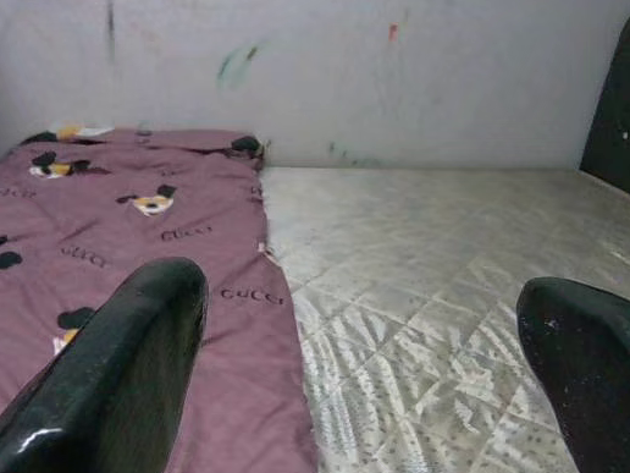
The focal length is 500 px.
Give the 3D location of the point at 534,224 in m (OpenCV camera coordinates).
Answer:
(0.536, -0.030, 1.195)

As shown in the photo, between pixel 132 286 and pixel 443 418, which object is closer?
pixel 132 286

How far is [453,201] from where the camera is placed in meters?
1.31

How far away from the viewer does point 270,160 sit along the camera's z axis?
57.70 inches

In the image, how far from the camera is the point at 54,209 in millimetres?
1006

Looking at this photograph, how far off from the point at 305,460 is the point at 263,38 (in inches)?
44.51

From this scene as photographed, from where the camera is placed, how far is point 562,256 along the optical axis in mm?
1048

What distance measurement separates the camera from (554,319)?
0.287ft

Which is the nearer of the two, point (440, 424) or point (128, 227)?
point (440, 424)

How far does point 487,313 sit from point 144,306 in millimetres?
816

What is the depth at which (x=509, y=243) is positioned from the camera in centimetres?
108.1

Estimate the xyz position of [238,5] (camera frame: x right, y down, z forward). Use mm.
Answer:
(-194, -588, 1292)

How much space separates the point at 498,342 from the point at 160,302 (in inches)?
29.51

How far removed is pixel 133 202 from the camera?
3.475 feet

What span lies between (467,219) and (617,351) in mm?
1175

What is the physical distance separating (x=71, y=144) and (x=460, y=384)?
1085 millimetres

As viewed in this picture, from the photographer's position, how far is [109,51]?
127.9 cm

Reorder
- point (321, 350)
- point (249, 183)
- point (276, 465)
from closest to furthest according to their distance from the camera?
point (276, 465) → point (321, 350) → point (249, 183)

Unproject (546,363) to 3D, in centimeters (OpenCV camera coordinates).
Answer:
(4.3, 2.4, 9.1)

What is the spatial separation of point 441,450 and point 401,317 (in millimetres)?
269

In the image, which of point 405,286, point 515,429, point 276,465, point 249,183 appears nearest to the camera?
point 276,465

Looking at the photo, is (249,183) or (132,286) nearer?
(132,286)

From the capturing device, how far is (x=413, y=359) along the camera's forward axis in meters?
0.70
